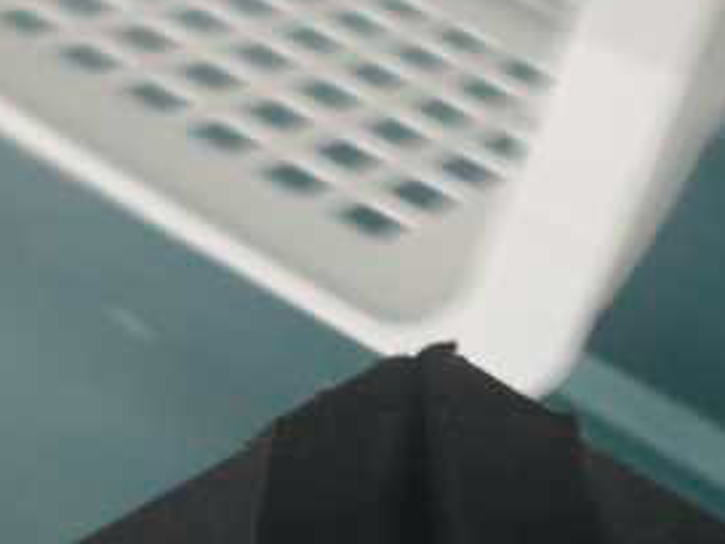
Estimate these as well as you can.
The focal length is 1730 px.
Question: Which one's further back, the spot at (710, 41) or the spot at (339, 220)? Format: JSON
Answer: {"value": "spot at (339, 220)"}

Question: depth check: the spot at (441, 158) vs the spot at (230, 297), which is farther
Format: JSON
Answer: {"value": "spot at (230, 297)"}

Question: Is the spot at (115, 9) further back in the scene than the spot at (166, 188)? Format: JSON
Answer: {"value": true}

Question: how far is it the spot at (115, 9) to the spot at (710, 41)
(Unit: millimetres) Roughly is fine. Format: JSON
Answer: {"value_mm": 138}

Question: How far back from the lens is the spot at (219, 142) (millimetres)? Roughly is fine. Format: JSON
Answer: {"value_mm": 310}

Question: What's the distance between the spot at (339, 220) and the spot at (219, 142) (millimetres)? Roughly is fine. Format: JSON
Answer: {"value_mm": 44}

Question: What is the direct line distance between the spot at (230, 297) and the spot at (441, 158) (millimetres)? Roughly is fine. Format: JSON
Answer: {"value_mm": 128}

